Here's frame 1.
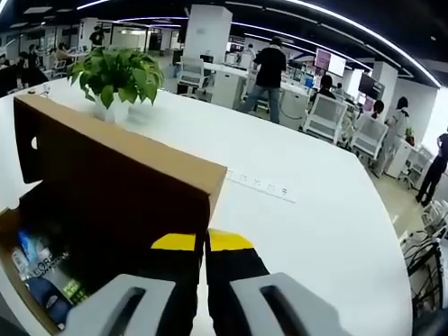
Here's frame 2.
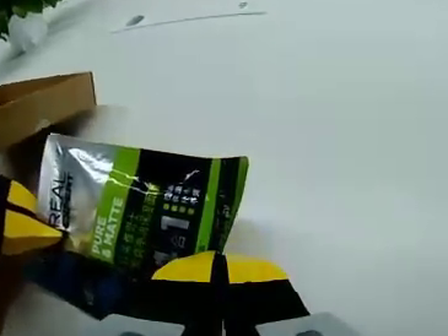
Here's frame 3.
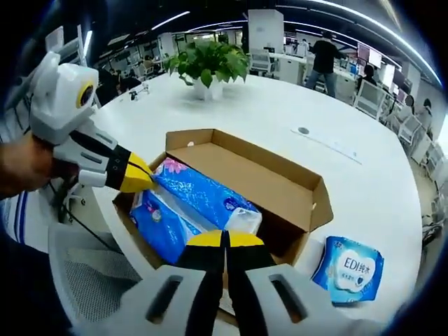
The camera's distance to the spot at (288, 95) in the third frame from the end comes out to 9.0 feet.
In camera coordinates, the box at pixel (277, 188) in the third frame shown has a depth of 0.8 feet.
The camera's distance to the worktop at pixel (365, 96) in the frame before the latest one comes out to 0.7 feet.
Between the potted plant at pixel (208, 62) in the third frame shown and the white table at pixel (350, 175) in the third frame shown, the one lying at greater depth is the potted plant.
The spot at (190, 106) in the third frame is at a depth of 2.1 feet.
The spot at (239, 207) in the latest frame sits 0.5 feet from the camera.
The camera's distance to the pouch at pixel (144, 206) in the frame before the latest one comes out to 0.5 feet.
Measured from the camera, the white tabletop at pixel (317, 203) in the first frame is 1.7 feet away.
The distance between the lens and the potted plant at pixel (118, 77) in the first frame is 1.7 feet.
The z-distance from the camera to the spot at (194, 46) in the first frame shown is 15.3 feet.
